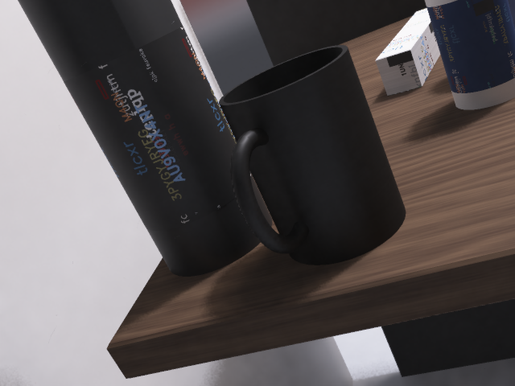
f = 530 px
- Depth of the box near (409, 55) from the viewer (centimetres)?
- 53.7 cm
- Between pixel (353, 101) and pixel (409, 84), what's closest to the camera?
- pixel (353, 101)
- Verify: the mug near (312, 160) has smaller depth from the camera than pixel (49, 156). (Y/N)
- Y
